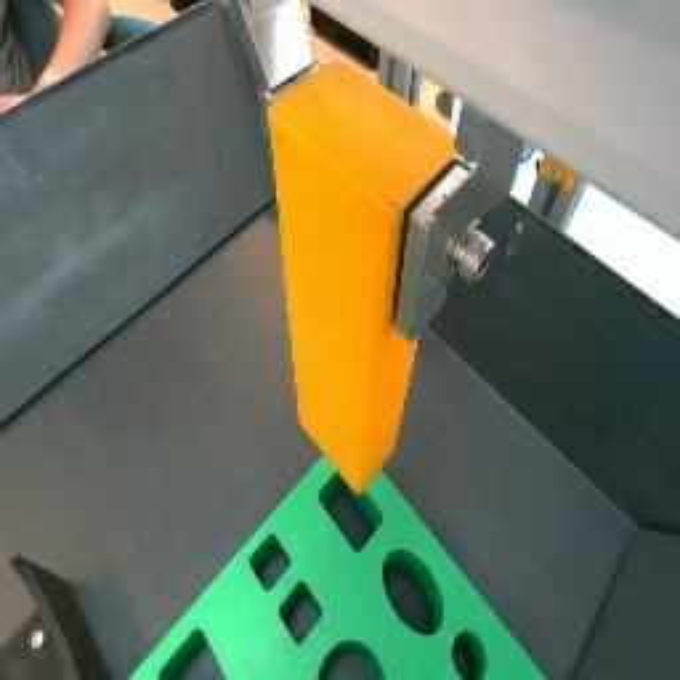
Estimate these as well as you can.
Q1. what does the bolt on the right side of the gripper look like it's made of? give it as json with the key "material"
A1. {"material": "metal"}

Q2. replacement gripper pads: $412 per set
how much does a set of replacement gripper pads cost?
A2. a set of replacement gripper pads costs $412.

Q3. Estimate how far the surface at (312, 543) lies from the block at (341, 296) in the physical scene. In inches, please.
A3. About 9.8 inches, straight-line.

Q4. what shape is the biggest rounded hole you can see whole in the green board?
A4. an oval

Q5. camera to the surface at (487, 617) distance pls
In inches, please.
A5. Roughly 12.7 inches from the viewpoint.

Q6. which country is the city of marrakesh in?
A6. morocco

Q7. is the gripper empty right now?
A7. no, it's holding something

